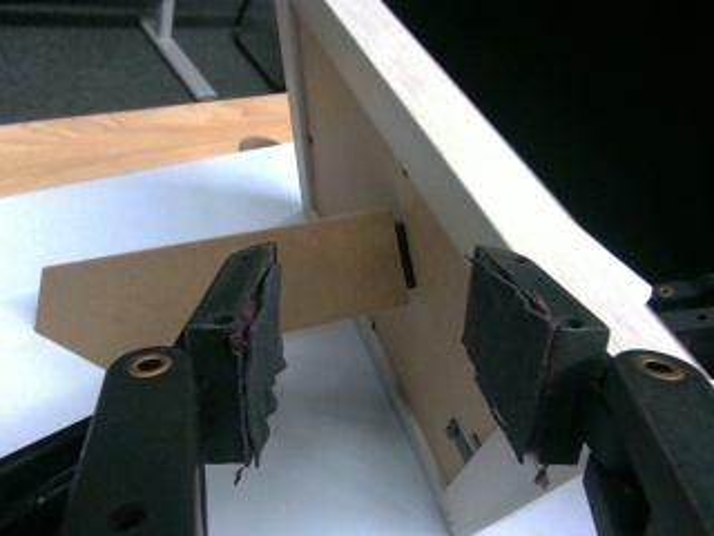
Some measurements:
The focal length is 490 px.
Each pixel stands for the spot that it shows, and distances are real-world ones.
The segment joining pixel <333, 311> and pixel <246, 309> has a length of 0.133 m.
The distance between the lens and pixel <449, 396> is 0.216 m.
Pixel <237, 164> lies at roughly 0.393 m from the camera.
